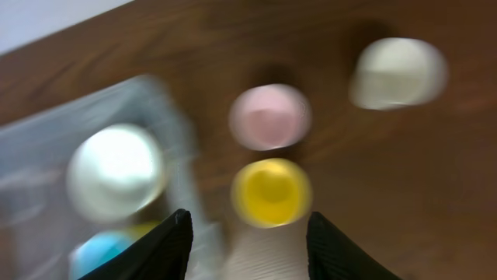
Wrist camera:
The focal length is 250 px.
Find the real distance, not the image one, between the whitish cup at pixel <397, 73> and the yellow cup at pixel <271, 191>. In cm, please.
21.8 cm
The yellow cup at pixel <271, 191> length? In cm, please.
11.7 cm
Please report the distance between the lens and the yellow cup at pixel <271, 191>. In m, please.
0.316 m
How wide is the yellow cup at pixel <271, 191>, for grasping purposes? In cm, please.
7.5 cm
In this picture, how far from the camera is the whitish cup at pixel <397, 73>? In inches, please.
12.4 in
